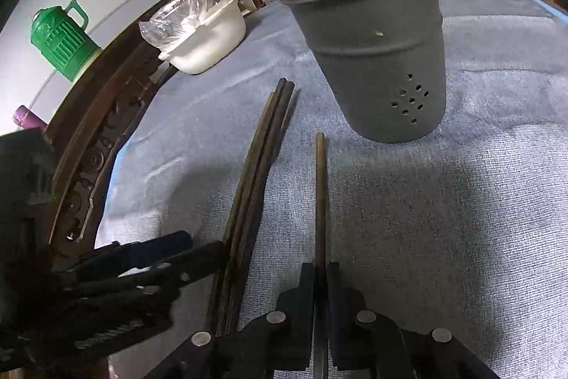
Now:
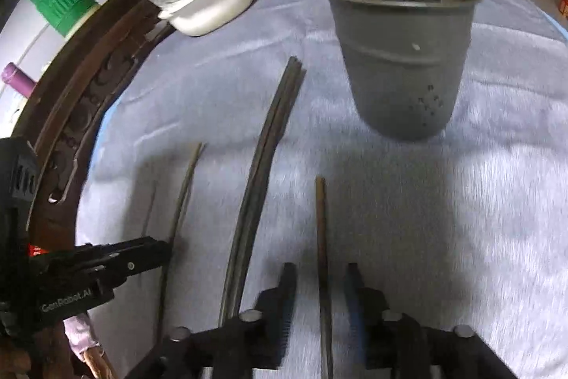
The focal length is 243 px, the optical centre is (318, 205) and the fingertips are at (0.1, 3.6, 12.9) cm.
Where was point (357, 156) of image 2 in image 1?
[349, 164]
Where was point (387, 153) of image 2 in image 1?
[380, 157]
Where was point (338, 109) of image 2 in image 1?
[329, 123]
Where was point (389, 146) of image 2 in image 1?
[381, 150]
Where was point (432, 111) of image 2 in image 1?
[419, 104]
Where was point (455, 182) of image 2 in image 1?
[458, 177]
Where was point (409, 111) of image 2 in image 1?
[394, 107]
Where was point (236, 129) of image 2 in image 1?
[234, 157]
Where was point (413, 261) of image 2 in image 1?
[420, 268]
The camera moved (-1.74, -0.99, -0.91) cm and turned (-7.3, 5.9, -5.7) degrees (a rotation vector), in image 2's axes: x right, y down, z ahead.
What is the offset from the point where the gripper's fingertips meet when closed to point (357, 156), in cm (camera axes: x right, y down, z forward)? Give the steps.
In image 1: (349, 164)
Lens distortion: small
With the camera's turn undone = (349, 164) rotated by (7.3, -5.9, 5.7) degrees = (330, 134)
Shift in x = 330 - 357 = -27 px
Pixels from centre = 330 - 318 = 12 px
Depth = (focal length · move right - pixels from centre · move ahead) / shift = (243 · (-1.74) - 12 · (-0.91)) / (-27) = (-422.82 - (-10.92)) / (-27) = -411.9 / (-27) = 15.3 cm
Right of the camera = (x - centre x) · depth / focal length = (357 - 318) · 15.3 / 243 = 2.5 cm
Down from the camera = (y - centre y) · depth / focal length = (156 - 205) · 15.3 / 243 = -3.1 cm
Offset = (right, down, depth) - fingertips = (2.5, -3.1, 15.3) - (0.1, 3.6, 12.9) = (2.4, -6.7, 2.4) cm
Between the fingers? no
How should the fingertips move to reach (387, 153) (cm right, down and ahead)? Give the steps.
In image 1: (380, 157)
Lens distortion: small
With the camera's turn undone = (380, 157) rotated by (7.3, -5.9, 5.7) degrees = (362, 131)
Shift in x = 362 - 387 = -25 px
Pixels from centre = 362 - 318 = 44 px
Depth = (focal length · move right - pixels from centre · move ahead) / shift = (243 · (-1.74) - 44 · (-0.91)) / (-25) = (-422.82 - (-40.04)) / (-25) = -382.78 / (-25) = 15.3 cm
Right of the camera ≈ 4.5 cm
Down from the camera ≈ -3.4 cm
Offset = (right, down, depth) - fingertips = (4.5, -3.4, 15.3) - (0.1, 3.6, 12.9) = (4.4, -7.0, 2.4) cm
Between the fingers? no
